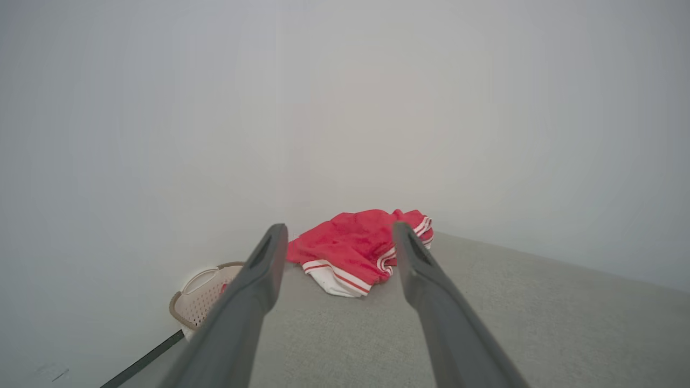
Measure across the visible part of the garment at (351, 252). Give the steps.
Real size: about 19.4 cm
Edges: (314, 278), (412, 210)
Apparent size = sqrt((412 - 314)^2 + (278 - 210)^2) = 119 px
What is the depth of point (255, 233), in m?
0.922
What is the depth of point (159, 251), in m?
0.625
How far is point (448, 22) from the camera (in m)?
0.578
